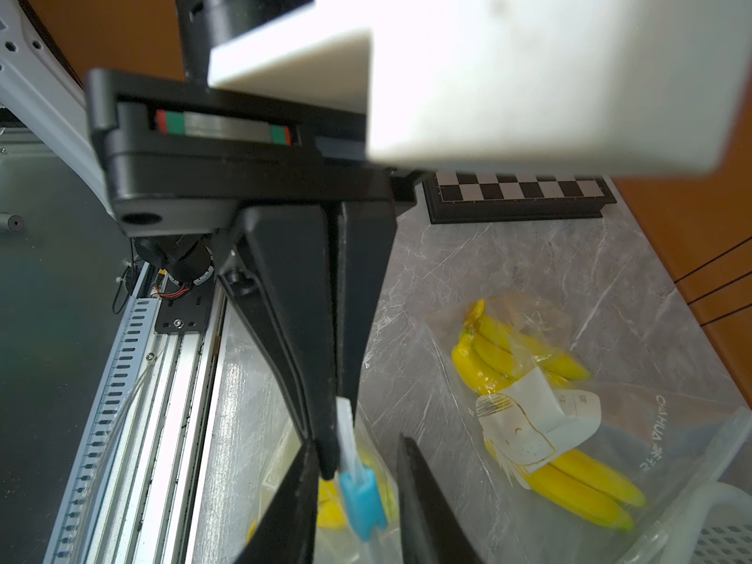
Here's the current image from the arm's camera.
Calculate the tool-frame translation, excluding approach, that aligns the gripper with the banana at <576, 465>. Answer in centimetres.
right 24.0 cm, down 24.4 cm

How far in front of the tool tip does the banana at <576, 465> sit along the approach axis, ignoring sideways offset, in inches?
approx. 6.5 in

